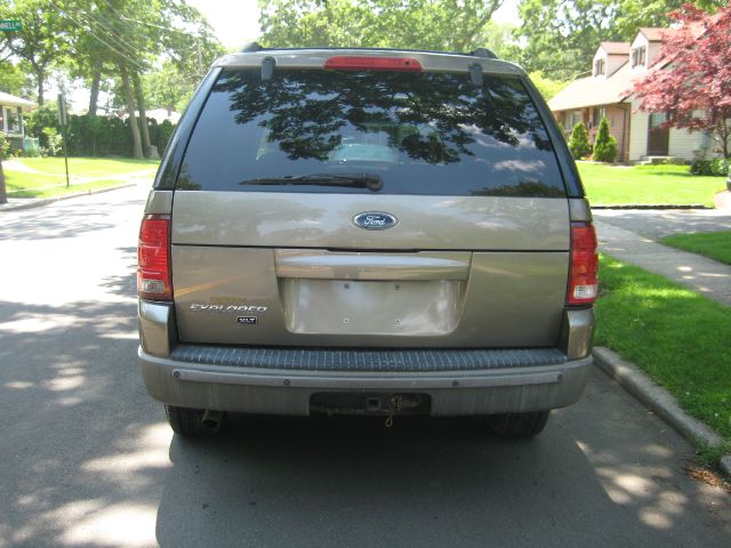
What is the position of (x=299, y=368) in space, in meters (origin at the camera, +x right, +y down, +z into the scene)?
(-0.29, 0.41, 3.14)

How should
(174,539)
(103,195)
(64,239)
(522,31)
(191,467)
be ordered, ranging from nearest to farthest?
1. (174,539)
2. (191,467)
3. (64,239)
4. (103,195)
5. (522,31)

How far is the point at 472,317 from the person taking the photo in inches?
130

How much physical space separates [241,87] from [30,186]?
73.5 feet

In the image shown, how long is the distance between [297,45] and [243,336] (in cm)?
6034

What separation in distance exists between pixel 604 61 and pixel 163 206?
42.3 m

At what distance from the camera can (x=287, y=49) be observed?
374 centimetres

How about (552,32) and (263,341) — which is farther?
(552,32)

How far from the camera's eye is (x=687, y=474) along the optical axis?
382 cm

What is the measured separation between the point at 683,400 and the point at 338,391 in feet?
8.61

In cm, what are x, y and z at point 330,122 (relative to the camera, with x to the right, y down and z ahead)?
(-17, -72, 345)

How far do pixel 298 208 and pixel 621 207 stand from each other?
1397cm

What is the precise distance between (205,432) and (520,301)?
1.92 metres

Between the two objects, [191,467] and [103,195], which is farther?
[103,195]

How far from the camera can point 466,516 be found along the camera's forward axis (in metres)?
3.30

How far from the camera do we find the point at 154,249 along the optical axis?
3.26 metres

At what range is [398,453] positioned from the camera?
13.1 ft

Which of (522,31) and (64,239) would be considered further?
(522,31)

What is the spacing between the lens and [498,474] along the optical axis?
376 cm

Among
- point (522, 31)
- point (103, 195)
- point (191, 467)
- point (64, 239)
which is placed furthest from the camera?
point (522, 31)

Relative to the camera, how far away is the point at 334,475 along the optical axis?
3707 millimetres

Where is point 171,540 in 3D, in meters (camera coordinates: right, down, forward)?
(-0.82, 1.13, 3.06)

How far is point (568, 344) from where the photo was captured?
11.0 ft
